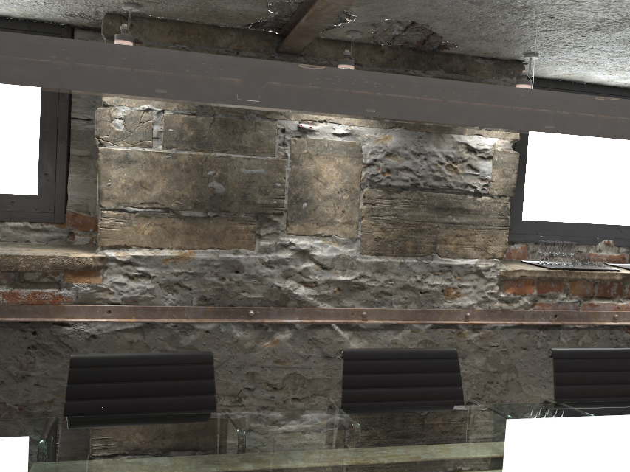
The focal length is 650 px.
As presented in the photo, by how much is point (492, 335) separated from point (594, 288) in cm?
65

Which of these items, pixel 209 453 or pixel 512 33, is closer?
pixel 209 453

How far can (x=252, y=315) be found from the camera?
3118 millimetres

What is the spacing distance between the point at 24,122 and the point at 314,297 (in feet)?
5.41

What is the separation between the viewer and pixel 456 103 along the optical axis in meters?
1.67

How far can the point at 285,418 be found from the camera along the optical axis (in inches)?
81.8

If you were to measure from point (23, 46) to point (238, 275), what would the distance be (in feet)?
5.92

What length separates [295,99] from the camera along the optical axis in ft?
5.18

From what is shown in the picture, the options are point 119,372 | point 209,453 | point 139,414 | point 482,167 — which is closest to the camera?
point 209,453

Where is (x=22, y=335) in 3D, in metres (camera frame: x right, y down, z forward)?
(-1.29, 0.44, 2.94)

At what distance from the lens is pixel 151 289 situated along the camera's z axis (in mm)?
3037

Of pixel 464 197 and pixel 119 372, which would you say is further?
pixel 464 197

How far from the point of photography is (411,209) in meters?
3.29

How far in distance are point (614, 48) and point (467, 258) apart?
1.22m

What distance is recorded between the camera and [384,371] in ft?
8.13

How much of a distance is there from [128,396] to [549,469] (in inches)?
52.7

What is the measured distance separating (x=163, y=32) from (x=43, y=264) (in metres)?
1.16

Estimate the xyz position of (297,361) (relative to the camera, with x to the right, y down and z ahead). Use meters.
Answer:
(-0.09, 0.62, 3.23)

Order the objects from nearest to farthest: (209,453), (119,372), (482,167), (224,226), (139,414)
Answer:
(209,453) < (139,414) < (119,372) < (224,226) < (482,167)

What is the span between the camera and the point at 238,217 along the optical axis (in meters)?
3.10

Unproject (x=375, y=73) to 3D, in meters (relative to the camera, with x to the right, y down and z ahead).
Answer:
(0.15, -0.40, 1.62)

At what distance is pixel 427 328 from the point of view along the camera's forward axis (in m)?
3.35

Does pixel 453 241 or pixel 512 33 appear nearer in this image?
pixel 512 33
